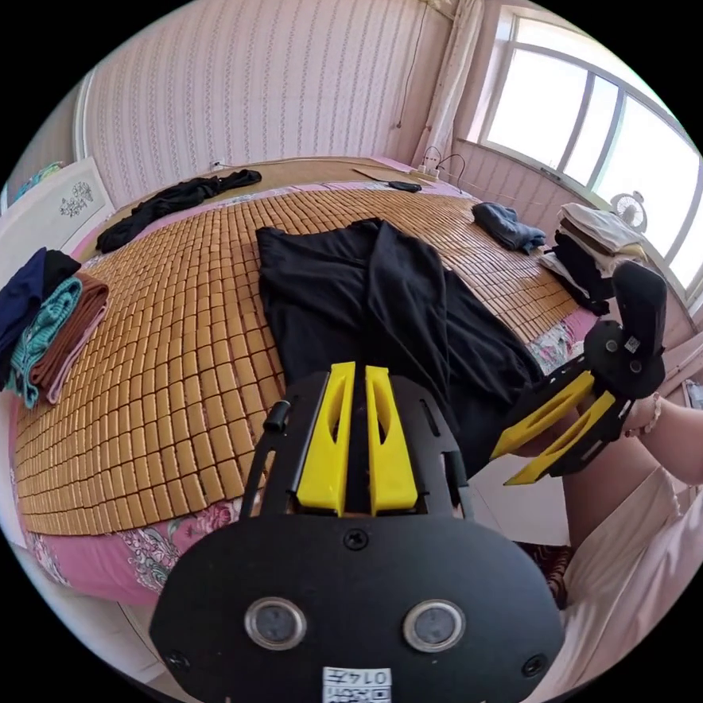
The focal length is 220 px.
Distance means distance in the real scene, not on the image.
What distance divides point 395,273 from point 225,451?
352 mm

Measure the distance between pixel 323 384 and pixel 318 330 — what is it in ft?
0.66

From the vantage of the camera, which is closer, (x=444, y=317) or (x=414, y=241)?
(x=444, y=317)

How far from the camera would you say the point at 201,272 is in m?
0.38

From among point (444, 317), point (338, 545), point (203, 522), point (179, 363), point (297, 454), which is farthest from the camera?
point (444, 317)

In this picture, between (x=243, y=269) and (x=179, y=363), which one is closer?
(x=179, y=363)

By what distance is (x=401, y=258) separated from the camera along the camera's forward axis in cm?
41.8

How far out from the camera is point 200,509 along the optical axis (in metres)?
0.16

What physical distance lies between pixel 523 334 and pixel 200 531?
579 mm

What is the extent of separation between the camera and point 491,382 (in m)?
0.26

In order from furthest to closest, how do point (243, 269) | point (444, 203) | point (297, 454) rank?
point (444, 203), point (243, 269), point (297, 454)

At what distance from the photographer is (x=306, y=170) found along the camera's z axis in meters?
0.98

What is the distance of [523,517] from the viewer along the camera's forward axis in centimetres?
55.6

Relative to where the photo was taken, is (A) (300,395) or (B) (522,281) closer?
(A) (300,395)

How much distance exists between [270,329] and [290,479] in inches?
10.35

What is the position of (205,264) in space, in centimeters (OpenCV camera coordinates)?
(-30.4, -18.3, 39.1)

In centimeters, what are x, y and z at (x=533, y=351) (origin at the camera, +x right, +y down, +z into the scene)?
(34.7, -0.5, 34.0)

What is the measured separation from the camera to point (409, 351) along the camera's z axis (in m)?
0.28

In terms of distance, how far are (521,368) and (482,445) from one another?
0.508 feet

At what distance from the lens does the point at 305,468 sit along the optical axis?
0.220 ft

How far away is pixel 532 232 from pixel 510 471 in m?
0.94

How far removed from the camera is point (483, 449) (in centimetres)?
23.2

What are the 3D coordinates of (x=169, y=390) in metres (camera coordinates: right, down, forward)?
(-0.238, 0.048, 0.233)
